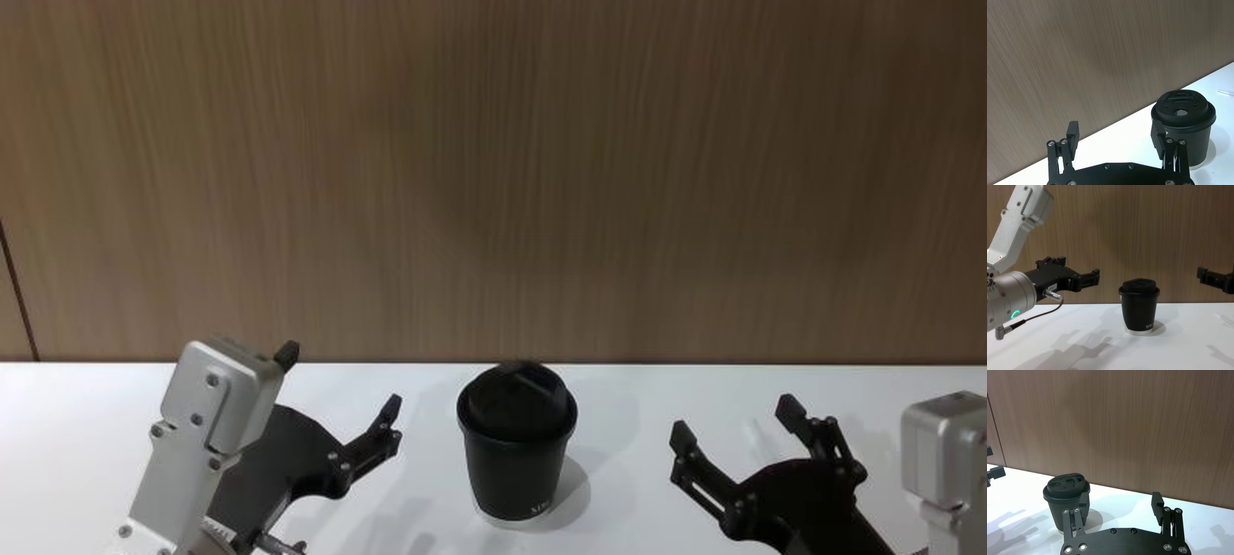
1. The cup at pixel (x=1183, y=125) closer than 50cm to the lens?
Yep.
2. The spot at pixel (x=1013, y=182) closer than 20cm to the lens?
Nope.
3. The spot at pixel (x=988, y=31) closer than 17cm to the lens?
Nope.
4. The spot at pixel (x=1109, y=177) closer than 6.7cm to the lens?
Nope.
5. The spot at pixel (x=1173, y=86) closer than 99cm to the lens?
Yep.
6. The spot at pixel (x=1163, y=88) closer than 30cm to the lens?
Nope.
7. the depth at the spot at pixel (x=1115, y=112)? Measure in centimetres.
~44.0cm.
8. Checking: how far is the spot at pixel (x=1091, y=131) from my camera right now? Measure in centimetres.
~42.6cm.
